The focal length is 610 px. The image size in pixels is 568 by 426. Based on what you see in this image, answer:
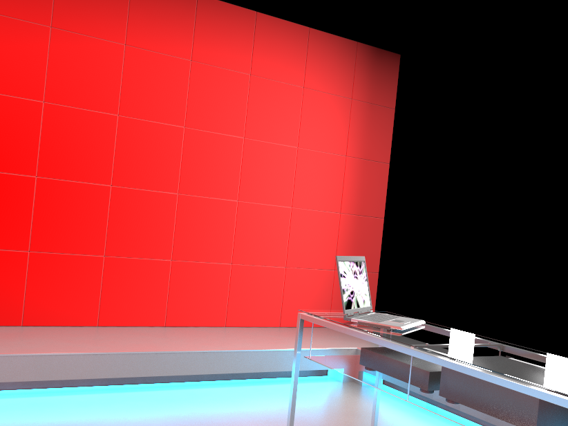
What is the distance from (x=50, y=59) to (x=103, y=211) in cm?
107

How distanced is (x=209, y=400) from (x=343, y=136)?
2.64 metres

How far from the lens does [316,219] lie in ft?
17.1

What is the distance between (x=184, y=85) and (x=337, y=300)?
88.2 inches

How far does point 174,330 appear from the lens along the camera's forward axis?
4.44 meters

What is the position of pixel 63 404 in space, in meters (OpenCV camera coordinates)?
(-1.20, 1.04, 3.31)

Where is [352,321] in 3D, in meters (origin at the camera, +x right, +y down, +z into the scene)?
(0.30, 0.47, 2.68)

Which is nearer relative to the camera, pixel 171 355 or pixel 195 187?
pixel 171 355

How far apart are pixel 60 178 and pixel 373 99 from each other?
2.78 meters

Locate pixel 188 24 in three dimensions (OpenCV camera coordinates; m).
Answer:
(-0.71, -1.40, 4.59)

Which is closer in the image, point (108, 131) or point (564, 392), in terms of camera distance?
point (564, 392)

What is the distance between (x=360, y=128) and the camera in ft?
17.8

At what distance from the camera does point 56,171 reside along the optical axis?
4133mm

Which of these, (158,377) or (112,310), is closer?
(158,377)

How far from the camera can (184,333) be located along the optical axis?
437cm

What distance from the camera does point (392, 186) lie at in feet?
18.2

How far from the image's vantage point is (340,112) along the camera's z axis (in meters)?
5.31

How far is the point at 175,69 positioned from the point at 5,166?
4.53ft

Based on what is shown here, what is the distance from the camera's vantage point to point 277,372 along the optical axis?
437 cm

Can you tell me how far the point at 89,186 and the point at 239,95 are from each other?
137 centimetres

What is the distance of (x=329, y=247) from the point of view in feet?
17.4

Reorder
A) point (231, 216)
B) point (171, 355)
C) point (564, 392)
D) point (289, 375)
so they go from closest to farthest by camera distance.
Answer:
point (564, 392), point (171, 355), point (289, 375), point (231, 216)

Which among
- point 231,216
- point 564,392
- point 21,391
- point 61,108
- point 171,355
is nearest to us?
point 564,392
